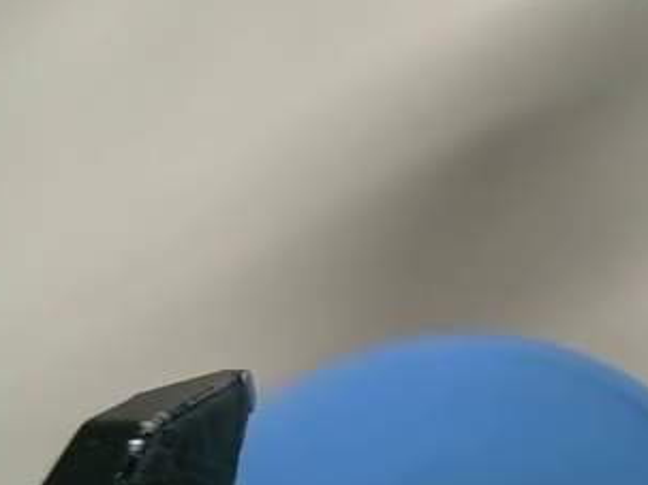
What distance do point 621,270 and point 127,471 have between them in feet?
0.586

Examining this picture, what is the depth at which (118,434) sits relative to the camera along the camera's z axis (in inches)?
2.99

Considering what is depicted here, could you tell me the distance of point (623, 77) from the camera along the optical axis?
279mm

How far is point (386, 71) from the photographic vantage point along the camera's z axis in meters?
0.311

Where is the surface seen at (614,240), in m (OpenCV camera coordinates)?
(0.082, -0.001, 0.230)

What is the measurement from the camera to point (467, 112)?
286mm

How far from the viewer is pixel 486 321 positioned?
0.219 m

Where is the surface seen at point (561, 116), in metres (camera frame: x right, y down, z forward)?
(0.077, -0.041, 0.273)

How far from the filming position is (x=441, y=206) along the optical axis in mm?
259

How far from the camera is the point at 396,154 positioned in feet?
0.920

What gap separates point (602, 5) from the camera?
0.309 metres

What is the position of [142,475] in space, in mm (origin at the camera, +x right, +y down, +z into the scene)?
(-15, 20, 72)

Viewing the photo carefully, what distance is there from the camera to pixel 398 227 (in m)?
0.258

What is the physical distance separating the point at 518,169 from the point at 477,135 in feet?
0.073
